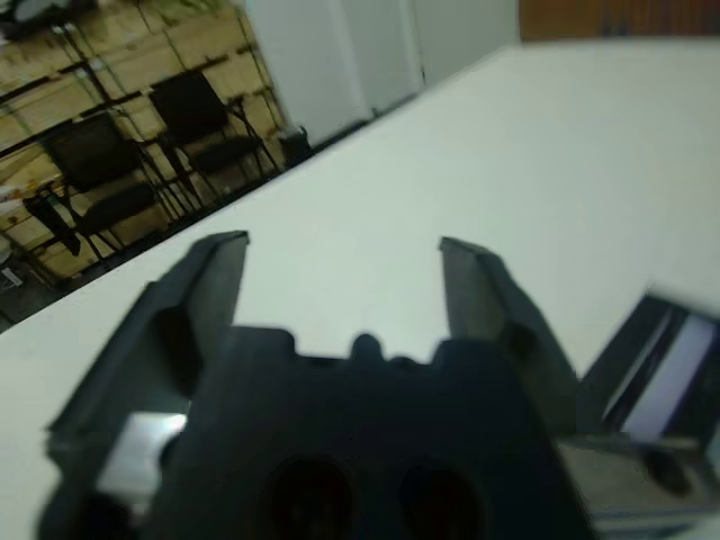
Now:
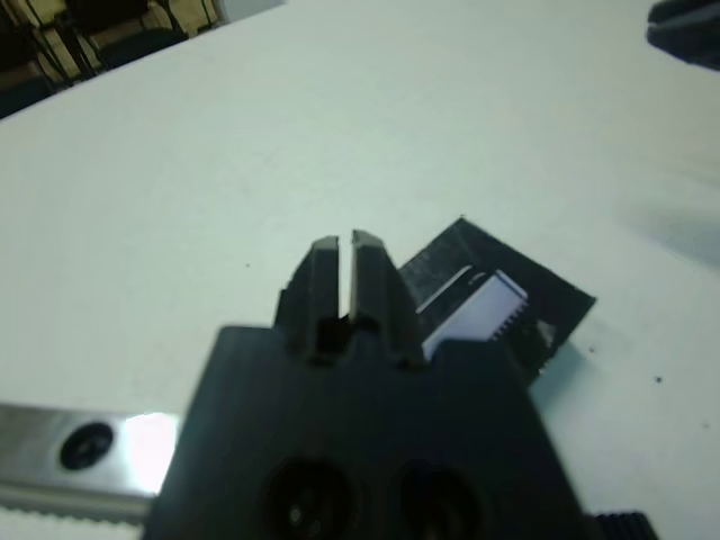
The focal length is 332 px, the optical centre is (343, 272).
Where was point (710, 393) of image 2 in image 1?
out of view
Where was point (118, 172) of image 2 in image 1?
[354, 278]
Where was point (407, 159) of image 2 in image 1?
[572, 252]
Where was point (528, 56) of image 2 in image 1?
[633, 167]
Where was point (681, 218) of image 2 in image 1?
out of view
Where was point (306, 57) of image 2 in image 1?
[453, 186]
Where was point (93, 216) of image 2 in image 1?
[353, 308]
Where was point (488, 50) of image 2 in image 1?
[598, 165]
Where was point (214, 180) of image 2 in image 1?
[428, 278]
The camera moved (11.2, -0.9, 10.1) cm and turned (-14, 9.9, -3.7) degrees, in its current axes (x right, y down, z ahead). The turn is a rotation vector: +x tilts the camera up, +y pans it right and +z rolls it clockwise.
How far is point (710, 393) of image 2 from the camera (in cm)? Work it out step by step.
Same point in image 1: out of view, so can't triangulate
Depth ≈ 11.8 cm
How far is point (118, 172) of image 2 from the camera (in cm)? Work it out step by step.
Same point in image 1: (354, 278)
Lens distortion: small
With the camera's turn undone = (354, 278) rotated by (14, -9.9, 3.7) degrees = (298, 194)
Shift in x = 298 - 118 = 180 px
Pixels from centre = 298 - 343 = -45 px
Depth = (focal length × move right - pixels from centre × move ahead) / shift = (332 × 11.2 - (-45) × 10.1) / 180 = (3718.4 - (-454.5)) / 180 = 4172.9 / 180 = 23.2 cm
